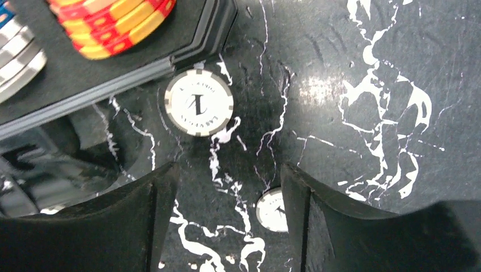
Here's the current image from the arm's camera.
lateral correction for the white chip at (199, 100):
0.016 m left
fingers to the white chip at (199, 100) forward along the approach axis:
0.025 m
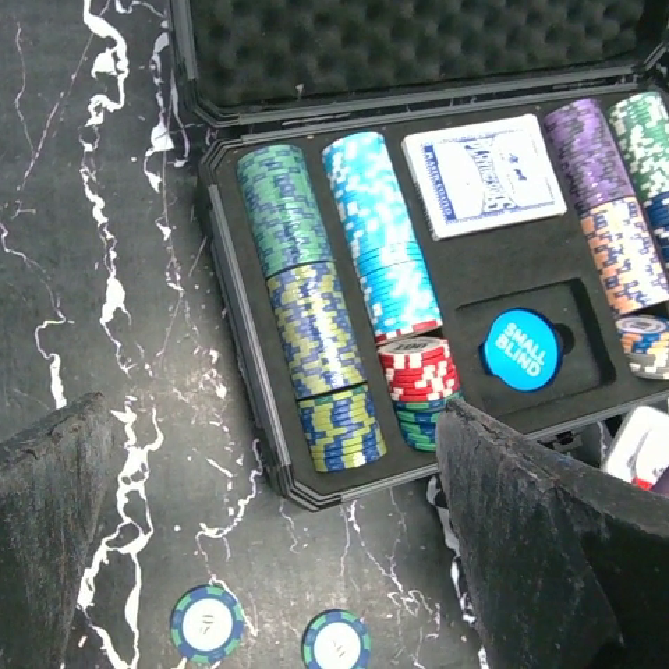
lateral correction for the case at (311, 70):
0.020 m right
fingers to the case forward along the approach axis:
0.267 m
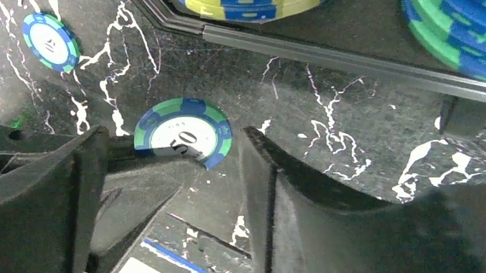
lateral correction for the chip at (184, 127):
0.005 m right
